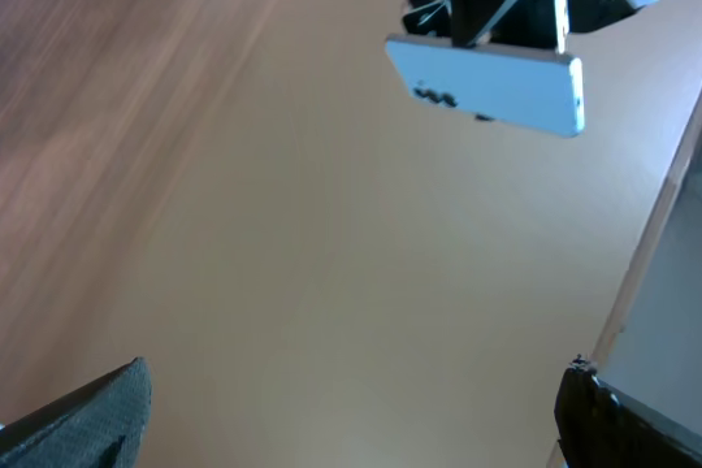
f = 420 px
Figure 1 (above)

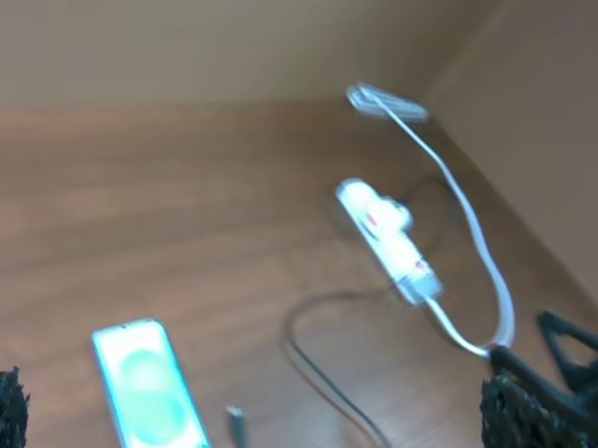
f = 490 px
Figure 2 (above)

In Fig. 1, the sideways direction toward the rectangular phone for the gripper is right.
